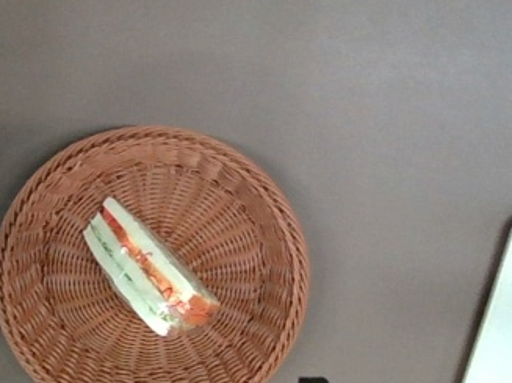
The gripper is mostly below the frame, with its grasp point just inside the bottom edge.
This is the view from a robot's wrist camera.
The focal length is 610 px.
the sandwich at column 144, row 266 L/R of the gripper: Left.
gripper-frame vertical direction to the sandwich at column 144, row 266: Down.
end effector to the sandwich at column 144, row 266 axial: 35.1 centimeters.
